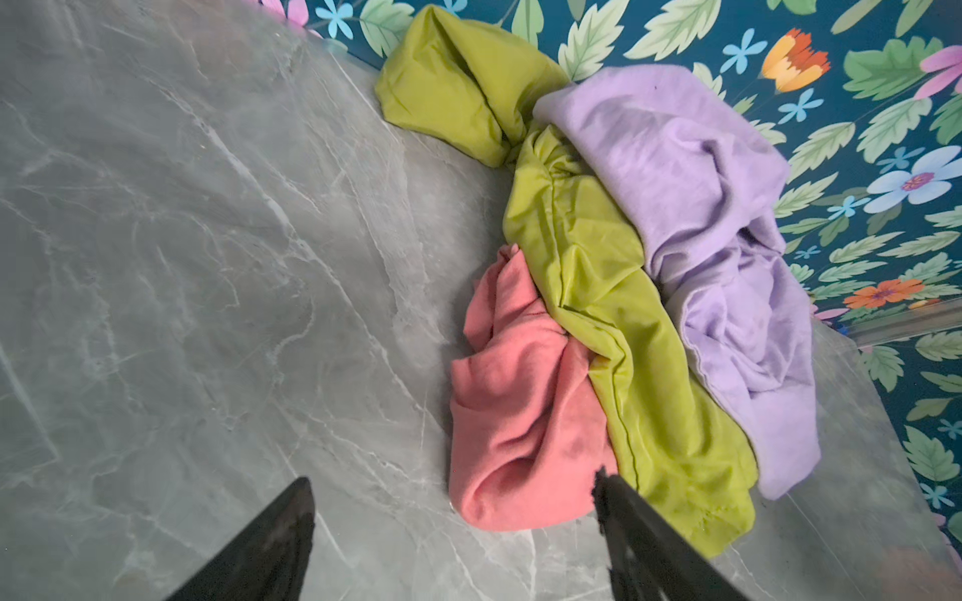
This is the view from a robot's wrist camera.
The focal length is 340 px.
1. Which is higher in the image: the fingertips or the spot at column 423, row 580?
the fingertips
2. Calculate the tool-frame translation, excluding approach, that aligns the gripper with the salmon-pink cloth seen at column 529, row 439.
1.5 in to the right / 2.3 in down
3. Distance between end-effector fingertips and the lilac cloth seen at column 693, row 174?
9.0 in
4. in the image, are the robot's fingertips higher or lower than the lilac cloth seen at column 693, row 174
lower
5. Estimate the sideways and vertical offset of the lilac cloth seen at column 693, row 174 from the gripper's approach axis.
5.9 in to the right / 2.4 in up
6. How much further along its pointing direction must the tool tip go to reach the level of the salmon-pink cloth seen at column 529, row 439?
2.9 in
